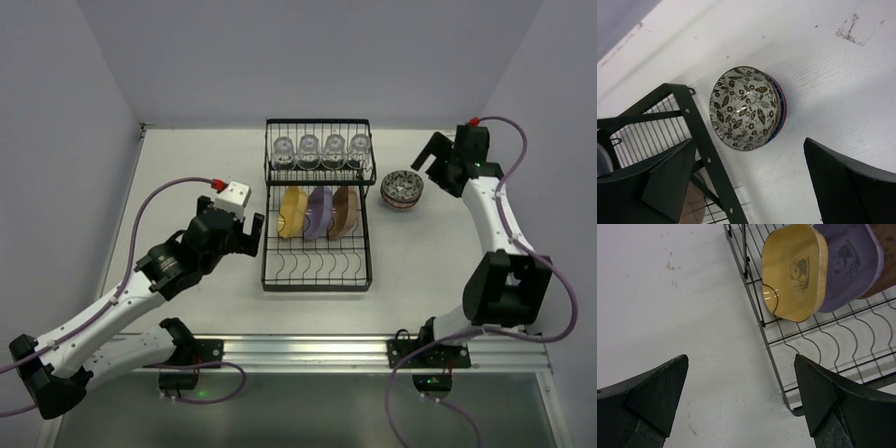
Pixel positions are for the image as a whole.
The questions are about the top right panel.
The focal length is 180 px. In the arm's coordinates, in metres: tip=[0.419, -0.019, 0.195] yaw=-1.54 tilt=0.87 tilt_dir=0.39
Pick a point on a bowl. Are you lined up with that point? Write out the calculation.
Bowl: pixel (746, 109)
Where the gripper would land if lowered vertically: (777, 123)
Error right in the image ≈ -0.062 m
Error up in the image ≈ 0.014 m
Image right, in the arm's axes = (cos(yaw), sin(yaw)) = (cos(-1.54), sin(-1.54)) = (0.031, -1.000)
Image up, in the arm's axes = (-sin(yaw), cos(yaw)) = (1.000, 0.031)
Move = error right × image right + error up × image up = -0.062 × (0.031, -1.000) + 0.014 × (1.000, 0.031) = (0.012, 0.062) m
Goal = tip + move = (0.419, -0.019) + (0.012, 0.062) = (0.431, 0.043) m
Distance to move = √(0.012² + 0.062²) = 0.063 m
Lined up (within 0.02 m)? 0.063 ≥ 0.02, so no
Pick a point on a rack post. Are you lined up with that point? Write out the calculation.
Rack post: pixel (707, 160)
Where the gripper would land if lowered vertically: (777, 123)
Error right in the image ≈ -0.129 m
Error up in the image ≈ -0.075 m
Image right, in the arm's axes = (cos(yaw), sin(yaw)) = (cos(-1.54), sin(-1.54)) = (0.031, -1.000)
Image up, in the arm's axes = (-sin(yaw), cos(yaw)) = (1.000, 0.031)
Move = error right × image right + error up × image up = -0.129 × (0.031, -1.000) + (-0.075) × (1.000, 0.031) = (-0.079, 0.127) m
Goal = tip + move = (0.419, -0.019) + (-0.079, 0.127) = (0.340, 0.108) m
Distance to move = √((-0.079)² + 0.127²) = 0.150 m
Lined up (within 0.02 m)? 0.150 ≥ 0.02, so no
